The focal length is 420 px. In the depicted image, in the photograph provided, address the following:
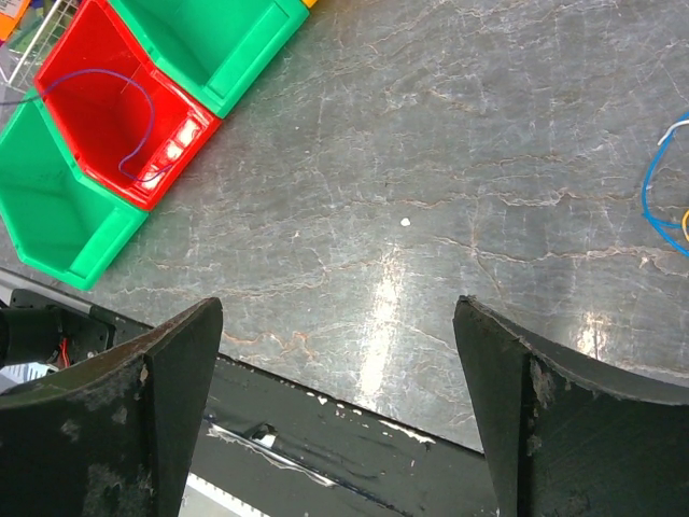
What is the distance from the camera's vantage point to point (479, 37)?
312 millimetres

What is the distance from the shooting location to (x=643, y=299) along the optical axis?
0.842 ft

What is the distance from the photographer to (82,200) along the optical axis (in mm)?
498

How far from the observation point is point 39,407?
0.062 metres

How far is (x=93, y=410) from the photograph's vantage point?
73 mm

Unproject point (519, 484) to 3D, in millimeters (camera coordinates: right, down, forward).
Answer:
(42, 53, 99)

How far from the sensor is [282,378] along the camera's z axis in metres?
0.365

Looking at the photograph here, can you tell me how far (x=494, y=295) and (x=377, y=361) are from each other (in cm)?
10.2

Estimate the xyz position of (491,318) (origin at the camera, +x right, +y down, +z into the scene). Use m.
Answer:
(0.043, 0.017, 0.121)

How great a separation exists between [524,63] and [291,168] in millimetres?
201

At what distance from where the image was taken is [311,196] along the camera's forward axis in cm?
36.4

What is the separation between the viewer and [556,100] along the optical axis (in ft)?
0.938

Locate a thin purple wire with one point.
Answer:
[152,115]

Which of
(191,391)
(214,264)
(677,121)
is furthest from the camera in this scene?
(214,264)

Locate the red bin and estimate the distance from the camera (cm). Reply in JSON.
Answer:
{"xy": [97, 65], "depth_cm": 44.3}

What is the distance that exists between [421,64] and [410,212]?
11.8 centimetres

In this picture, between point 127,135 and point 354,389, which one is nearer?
point 354,389

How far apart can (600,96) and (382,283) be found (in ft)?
0.643

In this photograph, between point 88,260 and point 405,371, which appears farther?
point 88,260
